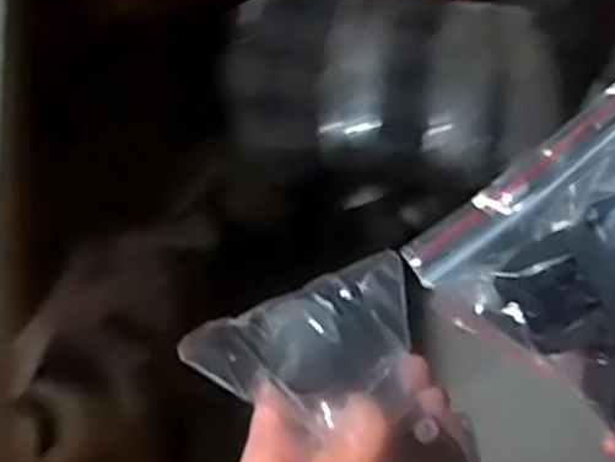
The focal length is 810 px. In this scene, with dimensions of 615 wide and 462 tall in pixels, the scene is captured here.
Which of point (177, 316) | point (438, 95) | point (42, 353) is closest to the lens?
point (438, 95)

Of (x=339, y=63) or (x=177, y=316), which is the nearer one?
(x=339, y=63)

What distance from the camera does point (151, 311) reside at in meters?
1.16

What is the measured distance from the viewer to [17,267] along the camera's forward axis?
2.002 feet

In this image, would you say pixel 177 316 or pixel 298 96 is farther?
pixel 177 316

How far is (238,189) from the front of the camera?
1214mm

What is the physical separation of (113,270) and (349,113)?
44.7 centimetres

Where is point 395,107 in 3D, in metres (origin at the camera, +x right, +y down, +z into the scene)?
(0.092, -0.127, 0.839)

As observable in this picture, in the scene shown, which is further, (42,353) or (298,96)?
(42,353)

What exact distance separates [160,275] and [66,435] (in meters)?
0.27

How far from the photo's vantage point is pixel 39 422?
0.96m

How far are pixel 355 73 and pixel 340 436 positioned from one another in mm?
617

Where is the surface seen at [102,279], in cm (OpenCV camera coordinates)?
(-26.8, 6.6, 111.8)

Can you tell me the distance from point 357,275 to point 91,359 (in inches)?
30.53

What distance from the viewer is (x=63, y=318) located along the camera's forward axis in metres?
1.02

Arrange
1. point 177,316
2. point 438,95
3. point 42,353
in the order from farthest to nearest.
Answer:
point 177,316 → point 42,353 → point 438,95

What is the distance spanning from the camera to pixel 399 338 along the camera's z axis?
0.34 m

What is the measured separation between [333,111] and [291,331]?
1.796ft

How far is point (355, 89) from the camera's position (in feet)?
2.81

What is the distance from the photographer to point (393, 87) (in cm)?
84.4

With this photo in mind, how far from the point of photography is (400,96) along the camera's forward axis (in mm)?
840

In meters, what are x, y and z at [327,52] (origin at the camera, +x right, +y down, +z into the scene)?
(0.022, -0.189, 0.881)

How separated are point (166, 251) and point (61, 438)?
0.30 m
